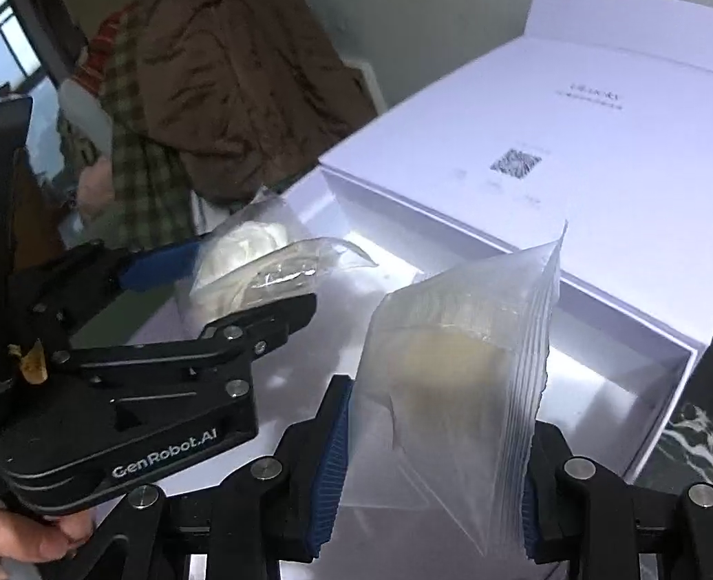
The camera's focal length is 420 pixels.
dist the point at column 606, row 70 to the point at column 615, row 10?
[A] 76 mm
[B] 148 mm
[A]
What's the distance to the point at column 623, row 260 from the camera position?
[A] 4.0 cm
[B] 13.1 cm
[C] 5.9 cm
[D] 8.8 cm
[B]
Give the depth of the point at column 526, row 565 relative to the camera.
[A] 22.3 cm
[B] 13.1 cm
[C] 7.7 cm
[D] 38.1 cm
[B]
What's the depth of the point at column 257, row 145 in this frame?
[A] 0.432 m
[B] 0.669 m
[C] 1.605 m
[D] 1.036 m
[B]
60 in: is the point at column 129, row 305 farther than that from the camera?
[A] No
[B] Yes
[A]
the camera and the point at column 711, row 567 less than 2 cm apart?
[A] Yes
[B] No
[B]
